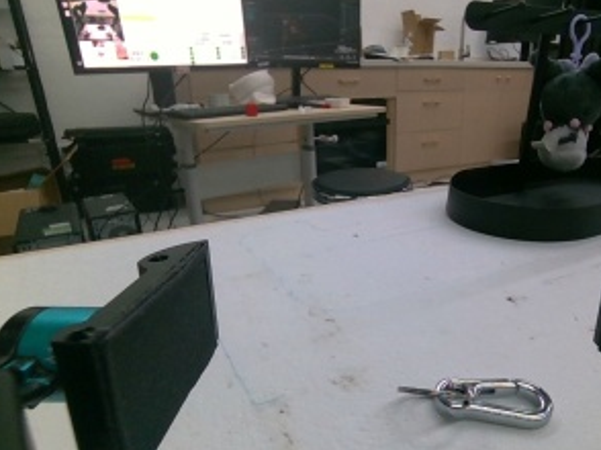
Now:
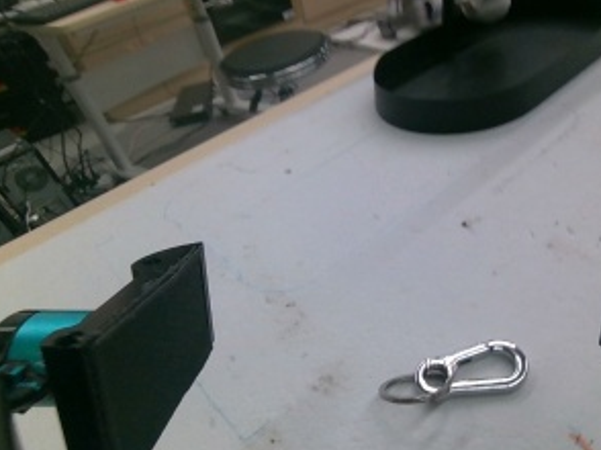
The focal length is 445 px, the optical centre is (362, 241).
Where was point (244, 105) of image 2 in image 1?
hidden
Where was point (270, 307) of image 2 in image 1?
[311, 318]
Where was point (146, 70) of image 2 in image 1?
[249, 176]
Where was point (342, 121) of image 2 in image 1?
[413, 213]
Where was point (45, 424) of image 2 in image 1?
hidden
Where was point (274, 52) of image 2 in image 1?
[363, 181]
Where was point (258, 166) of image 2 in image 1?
[330, 227]
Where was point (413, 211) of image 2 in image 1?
[463, 281]
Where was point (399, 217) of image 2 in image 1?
[448, 283]
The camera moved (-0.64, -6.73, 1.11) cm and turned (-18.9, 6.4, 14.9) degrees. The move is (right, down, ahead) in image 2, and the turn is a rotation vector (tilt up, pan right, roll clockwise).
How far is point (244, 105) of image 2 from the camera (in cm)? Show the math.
Same point in image 1: hidden, so can't triangulate
Depth by eye ~ 200.9 cm
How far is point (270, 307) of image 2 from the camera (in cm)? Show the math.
Same point in image 1: (311, 318)
Lens distortion: small
Corrected for the turn = (311, 318) rotated by (18.9, -6.4, -14.9) degrees = (263, 189)
Shift in y = 189 - 307 = -118 px
Pixels from centre = 189 - 241 = -52 px
Depth = (focal length * move down - pixels from centre * move ahead) / shift = (445 * (-6.73) - (-52) * 1.11) / (-118) = (-2994.85 - (-57.72)) / (-118) = -2937.13 / (-118) = 24.9 cm
